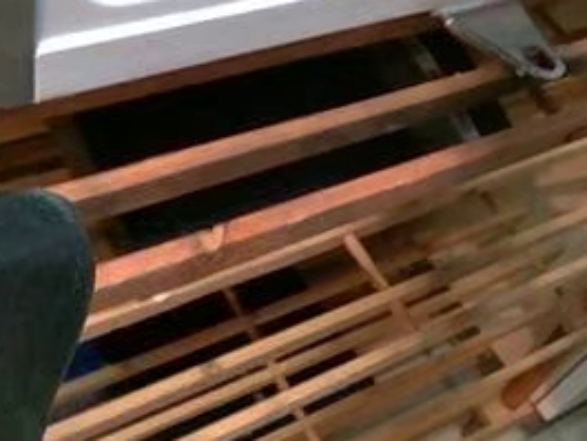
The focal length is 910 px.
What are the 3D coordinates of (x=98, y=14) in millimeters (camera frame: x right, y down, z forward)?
(-56, -59, 254)

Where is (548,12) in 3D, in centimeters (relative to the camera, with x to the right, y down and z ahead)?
(10.5, -8.6, 36.6)

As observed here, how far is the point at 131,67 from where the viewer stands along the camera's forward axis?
10.83 inches

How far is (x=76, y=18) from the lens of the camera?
252 mm

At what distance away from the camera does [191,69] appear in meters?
0.298

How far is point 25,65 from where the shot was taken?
254mm

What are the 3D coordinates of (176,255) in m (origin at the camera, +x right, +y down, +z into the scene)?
(-0.033, 0.010, 0.257)

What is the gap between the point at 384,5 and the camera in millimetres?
316

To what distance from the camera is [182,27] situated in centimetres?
26.9

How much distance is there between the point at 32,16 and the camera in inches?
9.47

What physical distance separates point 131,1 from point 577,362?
0.657 meters

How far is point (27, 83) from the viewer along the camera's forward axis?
0.260 meters

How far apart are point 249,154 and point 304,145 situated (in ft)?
0.073

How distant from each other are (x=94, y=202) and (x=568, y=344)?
579 mm

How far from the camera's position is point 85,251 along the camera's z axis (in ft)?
0.317
